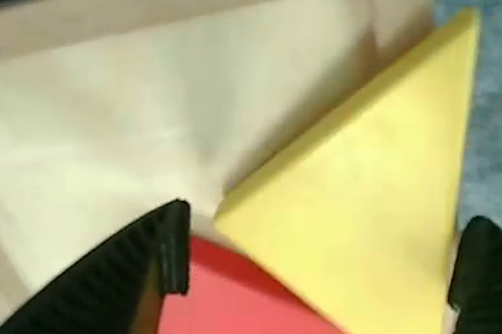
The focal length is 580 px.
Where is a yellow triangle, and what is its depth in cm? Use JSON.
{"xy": [348, 215], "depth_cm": 10.9}
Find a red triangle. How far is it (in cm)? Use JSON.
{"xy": [238, 325], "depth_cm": 14.3}
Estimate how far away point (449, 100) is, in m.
0.10
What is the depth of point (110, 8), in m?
0.10
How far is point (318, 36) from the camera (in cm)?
10.5
